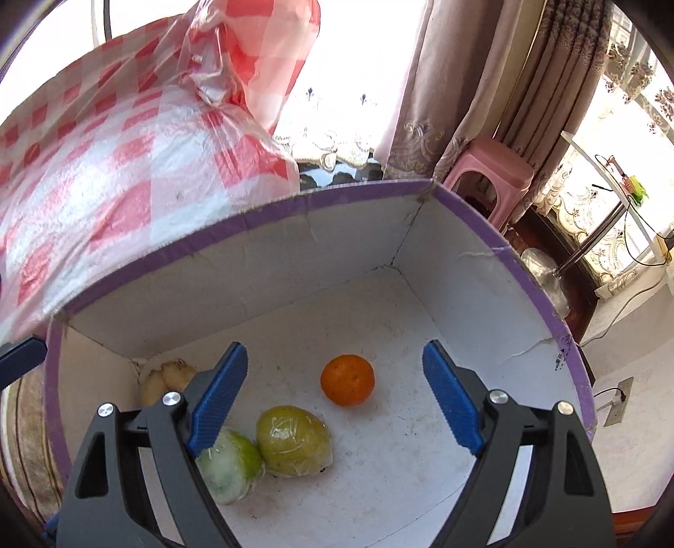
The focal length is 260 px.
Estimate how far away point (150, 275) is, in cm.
12.9
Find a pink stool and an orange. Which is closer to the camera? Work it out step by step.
Pink stool: pixel (489, 168), depth ≈ 74.8 cm
Orange: pixel (348, 380), depth ≈ 17.9 cm
Depths: 17.9 < 74.8
Answer: orange
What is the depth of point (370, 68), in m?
0.70
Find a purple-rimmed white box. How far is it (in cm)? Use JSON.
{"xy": [527, 286], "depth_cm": 15.0}
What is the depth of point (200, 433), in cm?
6.1
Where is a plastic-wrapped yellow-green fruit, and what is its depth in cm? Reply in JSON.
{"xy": [294, 441], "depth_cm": 15.6}
